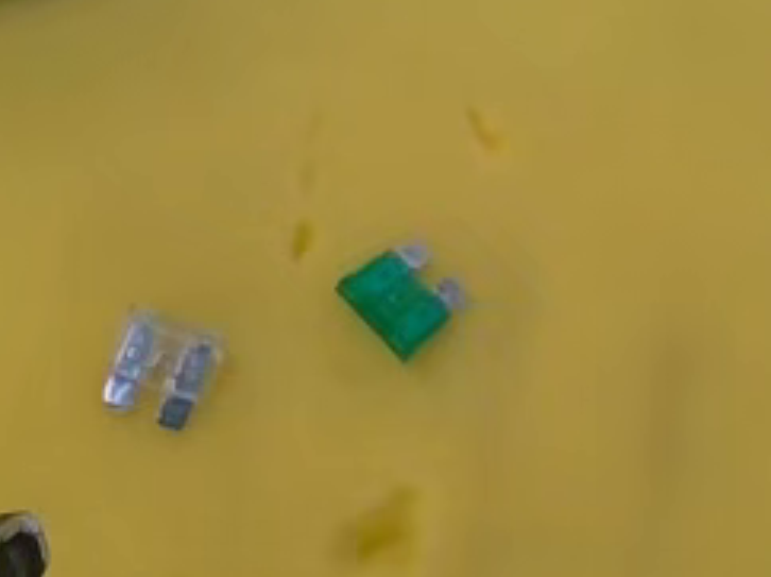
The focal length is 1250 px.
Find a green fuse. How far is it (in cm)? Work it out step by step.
Location: (390, 294)
Opposite edges: (373, 263), (436, 330)
Size in pixels = √((436 - 373)² + (330 - 263)²) = 92 px
True size ≈ 1.6 cm
Distance from the camera = focal length × true size / size in pixels = 1250 × 1.6 / 92 = 21.7 cm
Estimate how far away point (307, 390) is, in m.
0.22
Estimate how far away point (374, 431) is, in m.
0.22
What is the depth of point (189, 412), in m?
0.21
